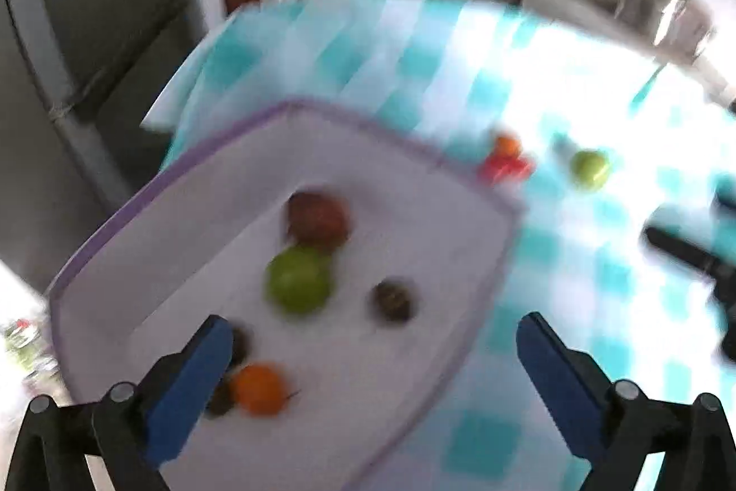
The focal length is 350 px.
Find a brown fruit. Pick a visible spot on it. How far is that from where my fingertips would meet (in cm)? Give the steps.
Where the fingertips would meet: at (374, 313), depth ≈ 13.1 cm
Brown fruit: at (318, 216), depth ≈ 32.4 cm
Ahead = object depth - fingertip depth = 32.4 - 13.1 = 19.3 cm
Right of the fingertips ≈ -5.3 cm
Down from the fingertips ≈ -4.0 cm
Straight-line distance = √(ahead² + right² + down²) = √(19.3² + (-5.3)² + (-4.0)²) = 20.4 cm
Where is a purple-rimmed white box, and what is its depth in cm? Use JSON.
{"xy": [180, 245], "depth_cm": 30.0}
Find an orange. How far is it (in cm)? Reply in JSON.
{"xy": [259, 389], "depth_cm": 23.5}
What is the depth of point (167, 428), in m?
0.06
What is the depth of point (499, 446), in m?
0.24
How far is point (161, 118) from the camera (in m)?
0.32
